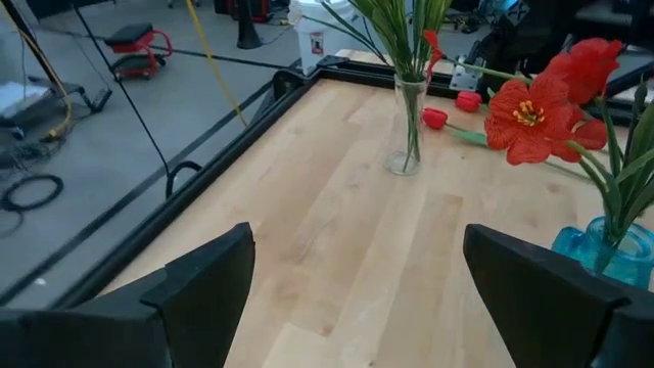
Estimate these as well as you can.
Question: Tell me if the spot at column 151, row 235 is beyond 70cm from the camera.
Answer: Nope

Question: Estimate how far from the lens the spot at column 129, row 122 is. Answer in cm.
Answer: Roughly 244.8cm from the viewpoint.

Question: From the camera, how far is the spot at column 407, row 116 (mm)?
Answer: 456mm or so.

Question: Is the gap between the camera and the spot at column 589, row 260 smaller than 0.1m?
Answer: Nope

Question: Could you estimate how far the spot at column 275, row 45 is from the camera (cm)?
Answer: 356.4cm.

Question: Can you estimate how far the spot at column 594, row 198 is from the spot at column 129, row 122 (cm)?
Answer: It's about 277.4cm.

